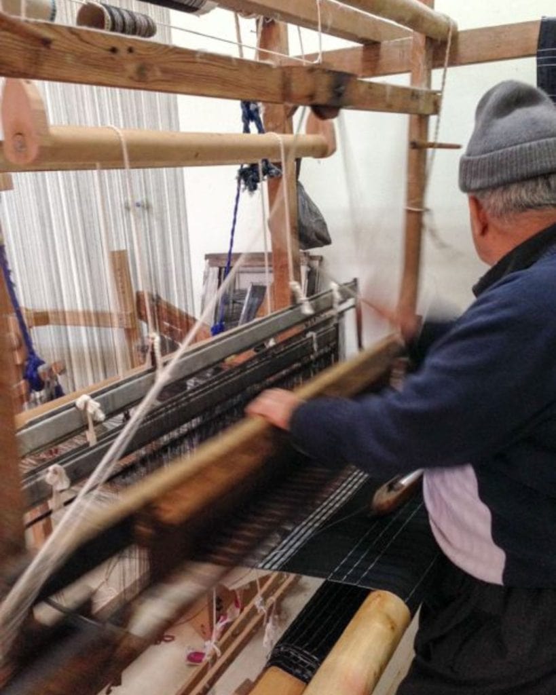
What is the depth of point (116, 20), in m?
1.02
